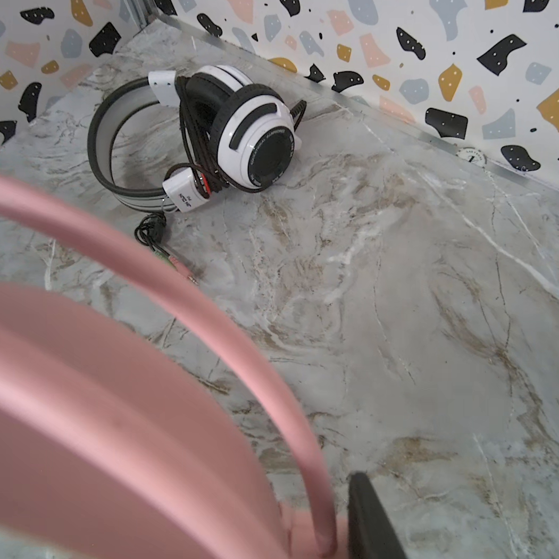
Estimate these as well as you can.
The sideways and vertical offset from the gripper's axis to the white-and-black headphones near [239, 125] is 6.5 centimeters left and 6.5 centimeters up.
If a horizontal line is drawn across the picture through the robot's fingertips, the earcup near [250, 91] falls above it.
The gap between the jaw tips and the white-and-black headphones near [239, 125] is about 33.0 centimeters.
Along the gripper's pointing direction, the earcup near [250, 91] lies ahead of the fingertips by 33.7 centimeters.
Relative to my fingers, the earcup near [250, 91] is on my left.
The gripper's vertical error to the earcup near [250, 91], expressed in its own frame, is 9.2 centimeters up.
